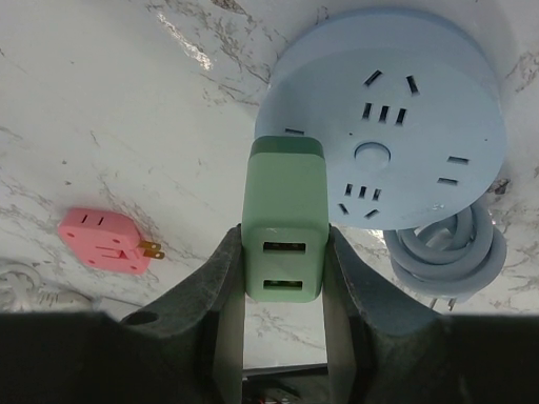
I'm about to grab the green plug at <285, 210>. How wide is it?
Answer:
That'd be about 2.6 cm.
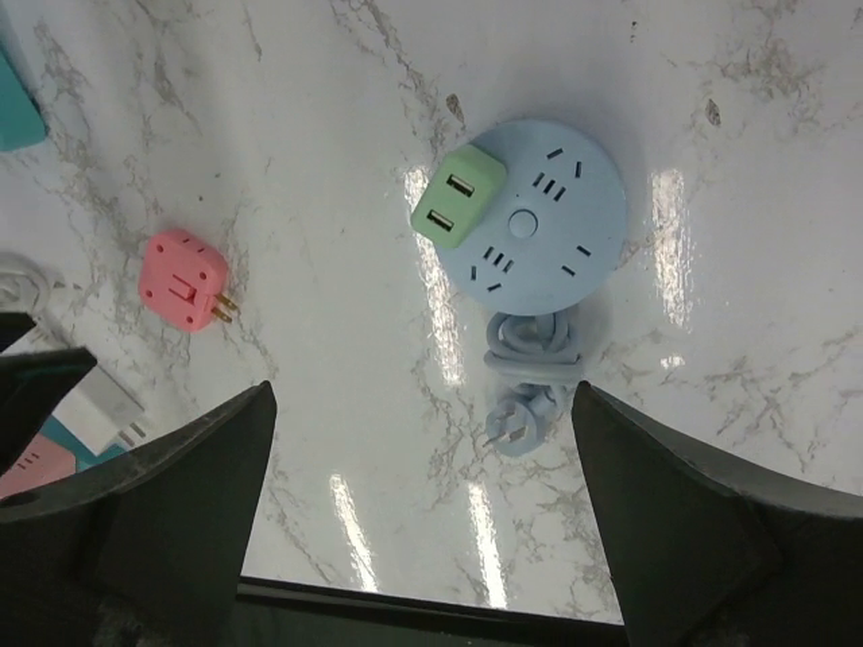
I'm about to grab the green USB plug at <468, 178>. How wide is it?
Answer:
That'd be about 2.7 cm.
